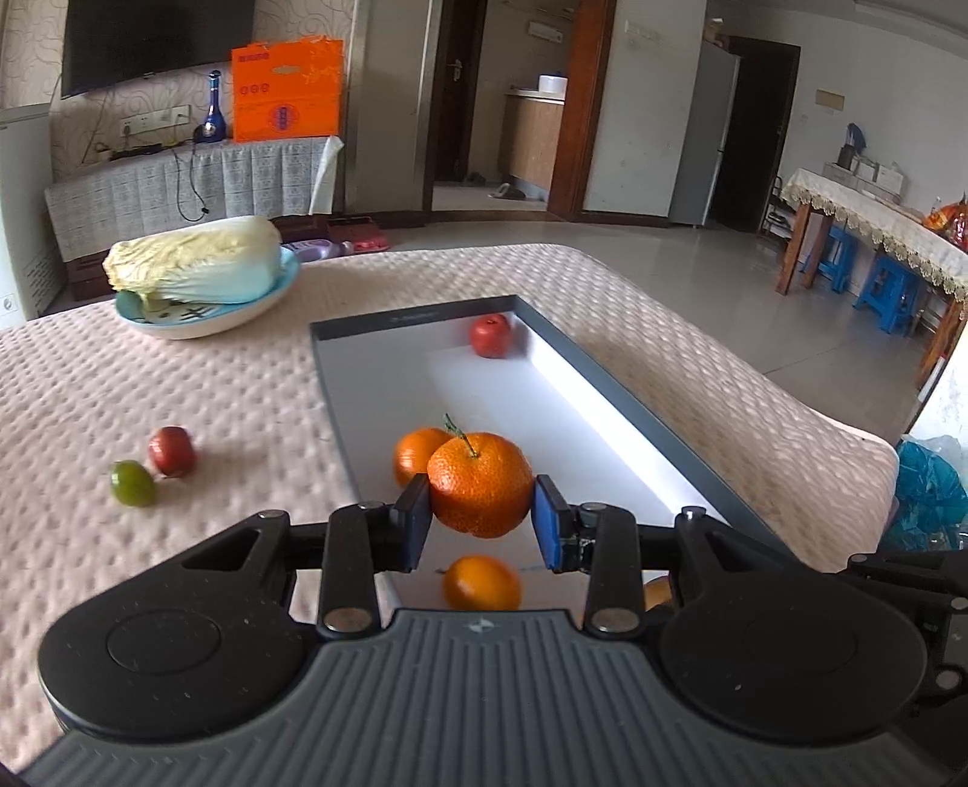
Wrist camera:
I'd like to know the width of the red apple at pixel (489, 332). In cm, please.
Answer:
Something like 3.3 centimeters.
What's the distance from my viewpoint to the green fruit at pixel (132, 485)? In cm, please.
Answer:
Estimated at 19.3 centimeters.
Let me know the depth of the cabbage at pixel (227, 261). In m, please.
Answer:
0.351 meters from the camera.
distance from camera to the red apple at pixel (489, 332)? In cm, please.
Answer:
34.8 centimeters.
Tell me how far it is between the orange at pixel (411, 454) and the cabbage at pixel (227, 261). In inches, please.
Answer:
Approximately 10.9 inches.
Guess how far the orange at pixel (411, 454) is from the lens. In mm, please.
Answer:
The camera is 218 millimeters from the orange at pixel (411, 454).
